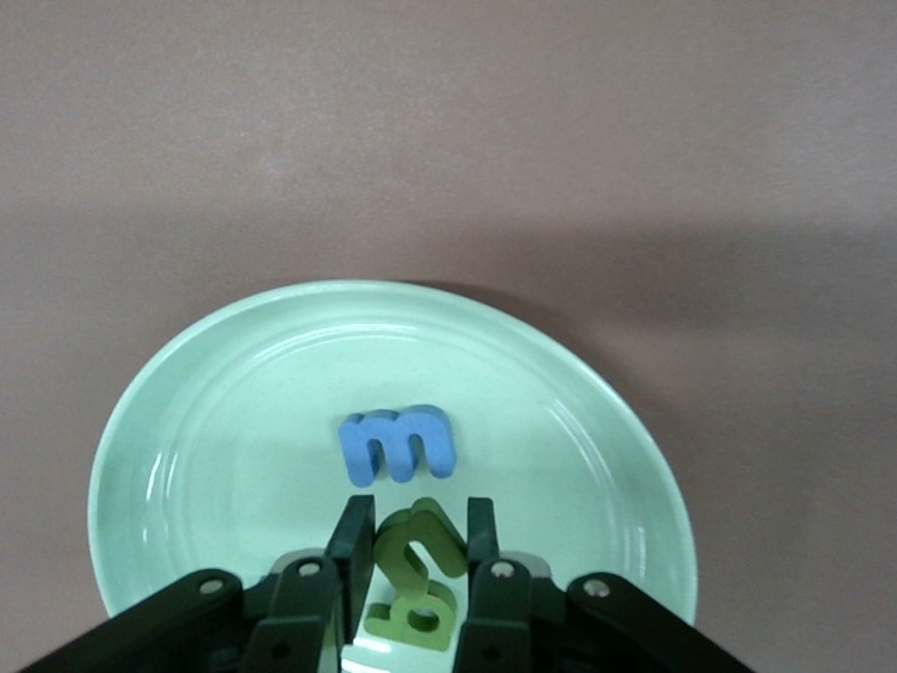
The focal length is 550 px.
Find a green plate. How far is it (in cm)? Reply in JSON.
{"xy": [219, 468], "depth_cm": 19.8}
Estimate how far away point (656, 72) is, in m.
0.154
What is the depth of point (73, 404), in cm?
20.5
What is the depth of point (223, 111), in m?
0.171
